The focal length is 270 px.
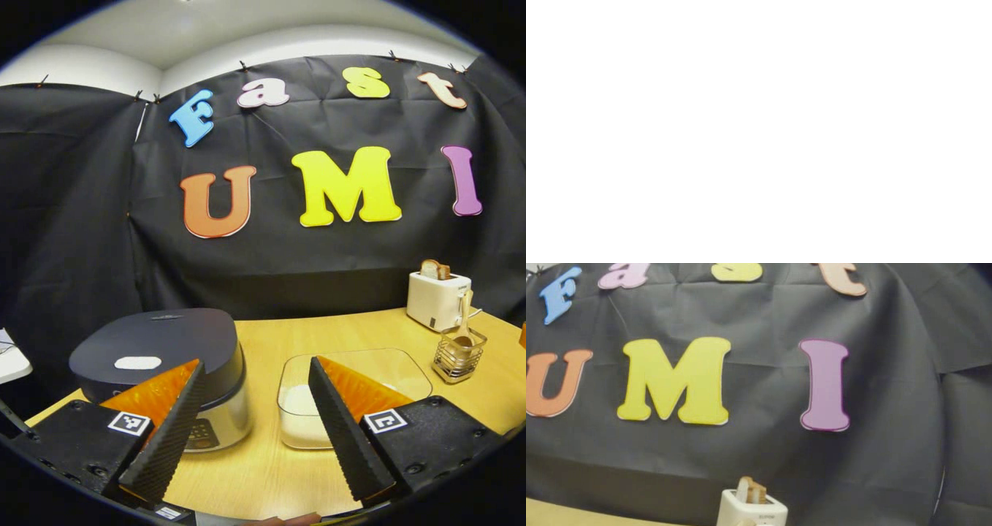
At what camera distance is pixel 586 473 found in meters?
0.684

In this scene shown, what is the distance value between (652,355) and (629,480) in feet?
1.542

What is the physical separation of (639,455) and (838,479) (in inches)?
24.67

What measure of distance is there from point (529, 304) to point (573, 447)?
35.86 inches

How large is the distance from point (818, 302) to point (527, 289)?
1.334 m

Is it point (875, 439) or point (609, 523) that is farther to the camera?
point (875, 439)

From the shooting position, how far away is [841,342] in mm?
841

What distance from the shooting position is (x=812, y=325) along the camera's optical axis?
869 millimetres

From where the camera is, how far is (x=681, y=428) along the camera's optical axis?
0.759 meters

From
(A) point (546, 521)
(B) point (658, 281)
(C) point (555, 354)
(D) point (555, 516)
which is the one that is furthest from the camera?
(B) point (658, 281)

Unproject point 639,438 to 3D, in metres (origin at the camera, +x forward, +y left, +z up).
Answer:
(0.741, 0.365, -0.145)

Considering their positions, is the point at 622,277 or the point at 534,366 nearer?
the point at 534,366

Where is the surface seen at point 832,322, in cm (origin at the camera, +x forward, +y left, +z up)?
(87.1, -27.0, 29.0)

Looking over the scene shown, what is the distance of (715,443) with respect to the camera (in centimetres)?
74.9

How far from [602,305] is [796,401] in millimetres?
852

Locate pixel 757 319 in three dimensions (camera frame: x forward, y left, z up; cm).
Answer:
(88.6, -1.5, 29.1)

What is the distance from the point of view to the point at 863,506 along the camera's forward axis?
736 millimetres

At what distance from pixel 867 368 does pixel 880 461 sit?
324 millimetres

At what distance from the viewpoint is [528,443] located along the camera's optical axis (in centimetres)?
68.1

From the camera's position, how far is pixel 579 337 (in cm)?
86.8

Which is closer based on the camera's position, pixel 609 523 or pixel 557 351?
pixel 609 523

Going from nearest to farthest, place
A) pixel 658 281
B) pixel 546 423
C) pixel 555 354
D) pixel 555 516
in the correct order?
pixel 555 516, pixel 546 423, pixel 555 354, pixel 658 281

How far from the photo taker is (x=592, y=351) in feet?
2.775
